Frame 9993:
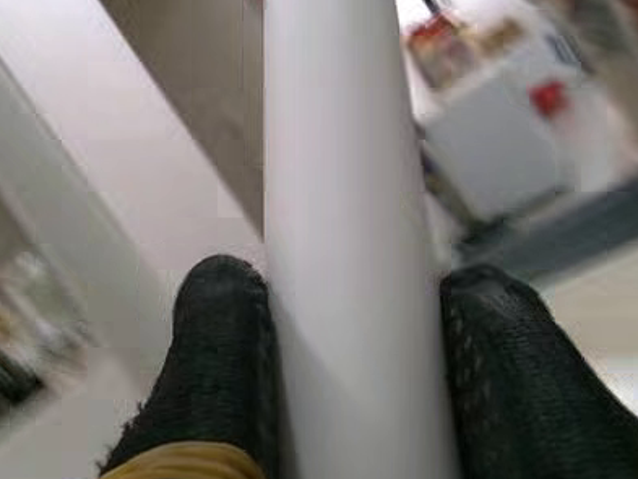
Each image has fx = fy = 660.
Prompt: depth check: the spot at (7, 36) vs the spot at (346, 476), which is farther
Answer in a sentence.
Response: The spot at (7, 36) lies farther out.

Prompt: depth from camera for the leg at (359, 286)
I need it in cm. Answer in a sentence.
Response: The camera is 8.2 centimeters from the leg at (359, 286).

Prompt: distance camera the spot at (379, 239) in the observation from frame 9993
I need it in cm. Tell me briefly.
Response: Estimated at 8.6 centimeters.

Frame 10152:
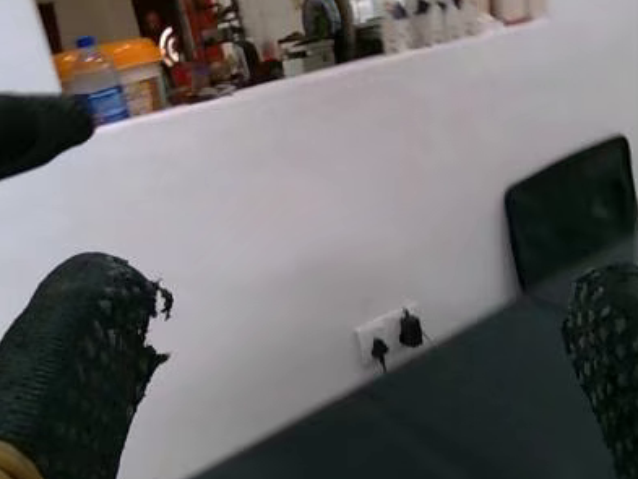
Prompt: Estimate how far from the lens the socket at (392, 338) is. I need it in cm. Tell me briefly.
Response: 100.6 centimeters, roughly.

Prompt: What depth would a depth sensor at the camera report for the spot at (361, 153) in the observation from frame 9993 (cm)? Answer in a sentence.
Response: It's roughly 9.3 centimeters from the lens.

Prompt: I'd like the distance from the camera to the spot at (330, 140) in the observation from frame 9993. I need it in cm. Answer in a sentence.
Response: I'd estimate 9.4 centimeters.

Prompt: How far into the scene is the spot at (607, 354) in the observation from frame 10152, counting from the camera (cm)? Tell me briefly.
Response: Estimated at 8.9 centimeters.

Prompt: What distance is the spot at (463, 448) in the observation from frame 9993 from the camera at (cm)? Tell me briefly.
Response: Close to 7.7 centimeters.

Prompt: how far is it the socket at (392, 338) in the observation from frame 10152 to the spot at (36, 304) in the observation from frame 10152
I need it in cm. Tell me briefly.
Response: About 94.4 centimeters apart.

